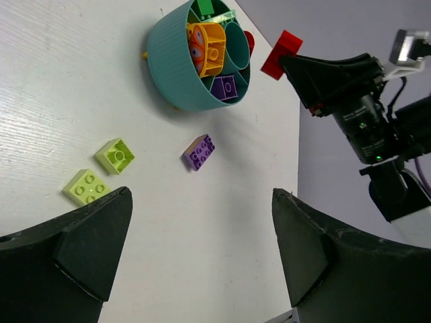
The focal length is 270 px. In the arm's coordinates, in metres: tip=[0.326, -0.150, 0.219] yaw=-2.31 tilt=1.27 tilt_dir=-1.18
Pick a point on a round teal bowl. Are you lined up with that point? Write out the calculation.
Round teal bowl: pixel (169, 60)
Going straight down, the gripper lands at: (46, 198)
Offset right in the picture ~ 0.097 m
Offset up in the picture ~ 0.174 m
Picture right, in the arm's axes = (cos(yaw), sin(yaw)) = (cos(-2.31), sin(-2.31)) = (-0.674, -0.739)
Picture up, in the arm's axes = (-sin(yaw), cos(yaw)) = (0.739, -0.674)
Move = offset right * picture right + offset up * picture up = 0.097 * (-0.674, -0.739) + 0.174 * (0.739, -0.674) = (0.063, -0.189) m
Target = tip + move = (0.326, -0.150) + (0.063, -0.189) = (0.389, -0.339) m
Length of the move = sqrt(0.063**2 + (-0.189)**2) = 0.199 m
Lined up (within 0.02 m)? 0.199 >= 0.02, so no
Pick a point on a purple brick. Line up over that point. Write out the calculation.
Purple brick: pixel (223, 88)
Going straight down, the gripper lands at: (46, 198)
Offset right in the picture ~ 0.170 m
Offset up in the picture ~ 0.154 m
Picture right, in the arm's axes = (cos(yaw), sin(yaw)) = (cos(-2.31), sin(-2.31)) = (-0.674, -0.739)
Picture up, in the arm's axes = (-sin(yaw), cos(yaw)) = (0.739, -0.674)
Move = offset right * picture right + offset up * picture up = 0.170 * (-0.674, -0.739) + 0.154 * (0.739, -0.674) = (-0.001, -0.229) m
Target = tip + move = (0.326, -0.150) + (-0.001, -0.229) = (0.325, -0.379) m
Length of the move = sqrt((-0.001)**2 + (-0.229)**2) = 0.229 m
Lined up to begin with (within 0.02 m)? 0.229 >= 0.02, so no
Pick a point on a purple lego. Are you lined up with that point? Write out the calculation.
Purple lego: pixel (200, 151)
Going straight down, the gripper lands at: (46, 198)
Offset right in the picture ~ 0.213 m
Offset up in the picture ~ 0.081 m
Picture right, in the arm's axes = (cos(yaw), sin(yaw)) = (cos(-2.31), sin(-2.31)) = (-0.674, -0.739)
Picture up, in the arm's axes = (-sin(yaw), cos(yaw)) = (0.739, -0.674)
Move = offset right * picture right + offset up * picture up = 0.213 * (-0.674, -0.739) + 0.081 * (0.739, -0.674) = (-0.084, -0.212) m
Target = tip + move = (0.326, -0.150) + (-0.084, -0.212) = (0.242, -0.362) m
Length of the move = sqrt((-0.084)**2 + (-0.212)**2) = 0.228 m
Lined up (within 0.02 m)? 0.228 >= 0.02, so no
